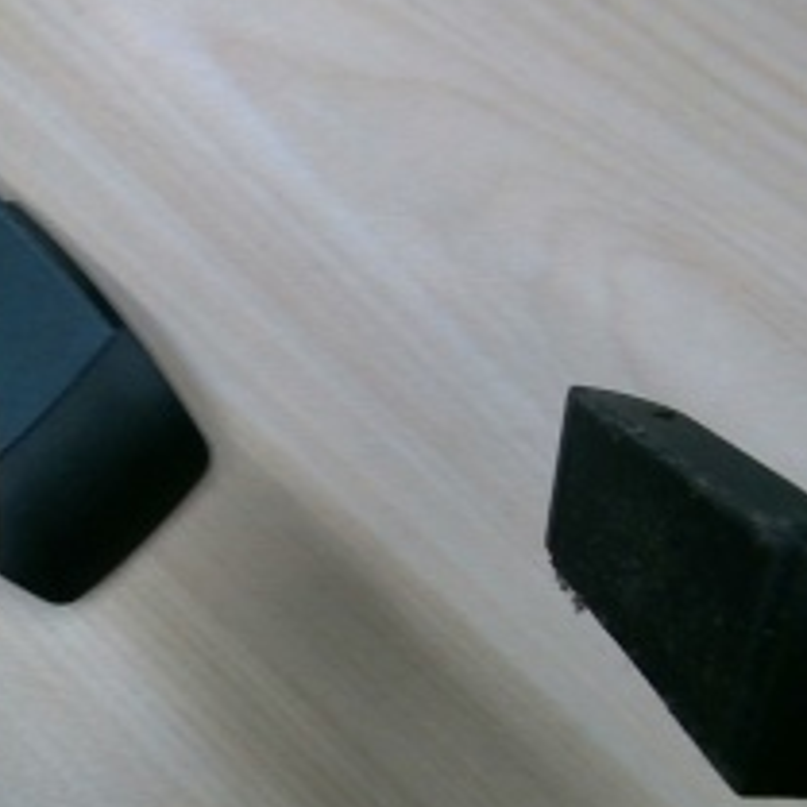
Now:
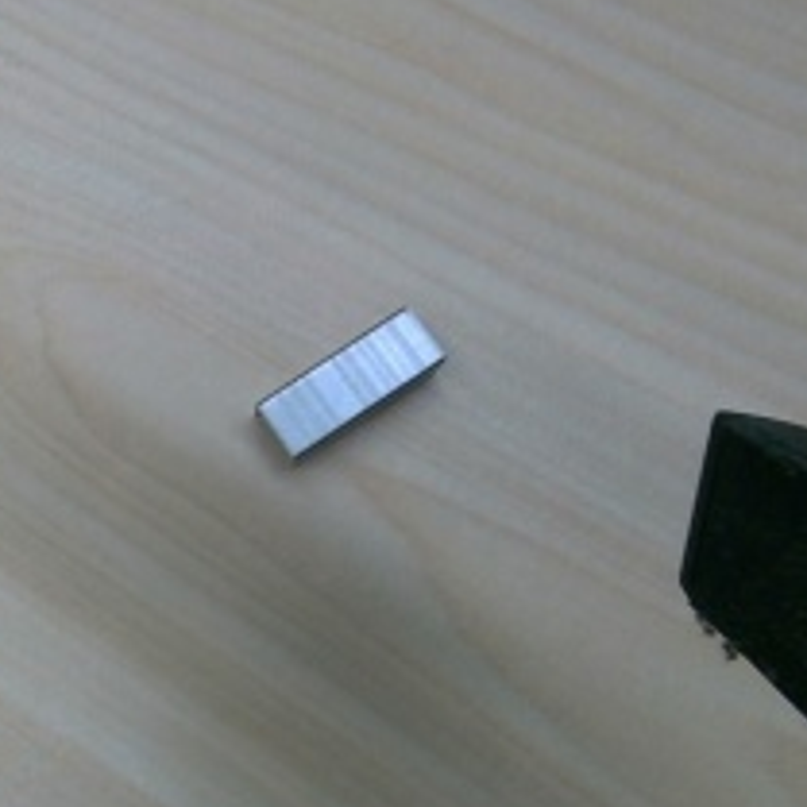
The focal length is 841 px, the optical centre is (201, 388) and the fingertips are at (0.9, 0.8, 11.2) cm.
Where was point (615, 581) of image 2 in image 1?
out of view
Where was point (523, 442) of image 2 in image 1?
out of view
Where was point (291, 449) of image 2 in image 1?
out of view
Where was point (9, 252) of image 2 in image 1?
[577, 211]
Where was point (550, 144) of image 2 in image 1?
out of view
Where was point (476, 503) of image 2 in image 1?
out of view
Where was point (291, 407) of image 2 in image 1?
out of view
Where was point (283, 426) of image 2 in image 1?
out of view
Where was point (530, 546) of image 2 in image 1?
out of view
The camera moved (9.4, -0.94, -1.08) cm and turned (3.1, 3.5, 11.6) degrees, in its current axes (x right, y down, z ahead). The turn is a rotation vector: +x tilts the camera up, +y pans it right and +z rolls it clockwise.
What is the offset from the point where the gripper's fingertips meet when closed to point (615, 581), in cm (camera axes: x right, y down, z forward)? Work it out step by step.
In image 1: out of view, so can't triangulate
Depth by eye: about 15.0 cm
Right of the camera = (x - centre x) * depth / focal length = (615 - 201) * 15.0 / 841 = 7.4 cm
Down from the camera = (y - centre y) * depth / focal length = (581 - 388) * 15.0 / 841 = 3.4 cm
Offset = (right, down, depth) - fingertips = (7.4, 3.4, 15.0) - (0.9, 0.8, 11.2) = (6.5, 2.6, 3.8) cm
Would closing now pinch that exact spot? no
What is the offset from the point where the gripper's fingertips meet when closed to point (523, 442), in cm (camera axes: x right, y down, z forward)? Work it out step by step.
In image 1: out of view, so can't triangulate
Depth by eye: about 15.8 cm
Right of the camera = (x - centre x) * depth / focal length = (523 - 201) * 15.8 / 841 = 6.0 cm
Down from the camera = (y - centre y) * depth / focal length = (442 - 388) * 15.8 / 841 = 1.0 cm
Offset = (right, down, depth) - fingertips = (6.0, 1.0, 15.8) - (0.9, 0.8, 11.2) = (5.1, 0.2, 4.6) cm
Would closing now pinch that exact spot? no
